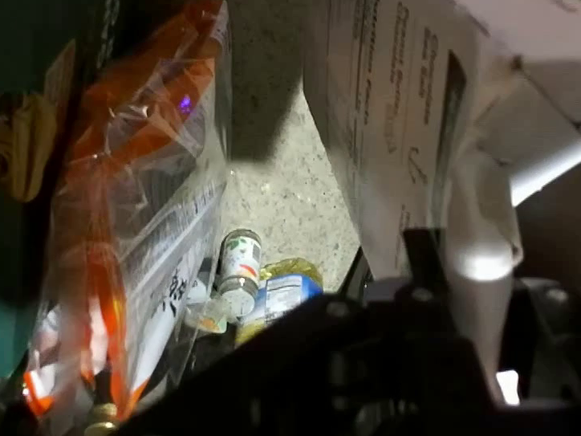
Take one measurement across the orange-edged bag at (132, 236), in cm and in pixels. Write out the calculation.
Physical span ~ 31.9 cm
Opposite edges: (106, 407), (165, 23)
Span in the image = sqrt((165 - 106)**2 + (407 - 23)**2) = 389 px
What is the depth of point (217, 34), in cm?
50.6
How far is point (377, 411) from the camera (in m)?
0.12
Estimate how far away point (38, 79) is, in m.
0.29
